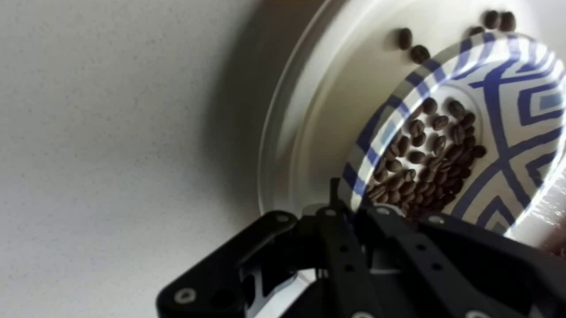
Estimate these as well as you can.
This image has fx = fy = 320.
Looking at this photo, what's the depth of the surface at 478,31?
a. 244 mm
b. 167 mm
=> b.
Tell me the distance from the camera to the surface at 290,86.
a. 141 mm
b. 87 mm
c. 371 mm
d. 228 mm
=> a.
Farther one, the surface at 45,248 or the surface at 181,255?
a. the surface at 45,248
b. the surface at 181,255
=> b.
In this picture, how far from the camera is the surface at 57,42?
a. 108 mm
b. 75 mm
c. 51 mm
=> a.
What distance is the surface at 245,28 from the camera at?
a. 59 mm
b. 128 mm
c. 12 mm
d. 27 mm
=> b.
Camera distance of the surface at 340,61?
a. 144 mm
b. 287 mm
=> a.
